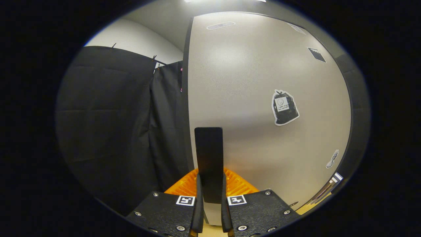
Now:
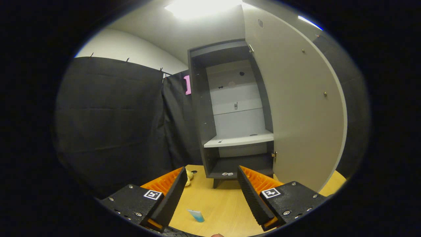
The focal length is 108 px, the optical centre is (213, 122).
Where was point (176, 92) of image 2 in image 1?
[169, 88]
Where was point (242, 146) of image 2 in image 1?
hidden
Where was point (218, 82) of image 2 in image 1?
hidden
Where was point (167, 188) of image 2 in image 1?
on the gripper
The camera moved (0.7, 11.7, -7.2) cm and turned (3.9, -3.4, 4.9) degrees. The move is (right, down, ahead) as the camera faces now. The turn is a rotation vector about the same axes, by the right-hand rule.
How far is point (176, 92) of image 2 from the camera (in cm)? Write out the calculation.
Match in image 1: (169, 88)
Lens distortion: too large to triangulate
Estimated depth ≈ 121.0 cm
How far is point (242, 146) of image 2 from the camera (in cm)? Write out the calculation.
Match in image 1: hidden, so can't triangulate
Estimated depth ≈ 67.7 cm
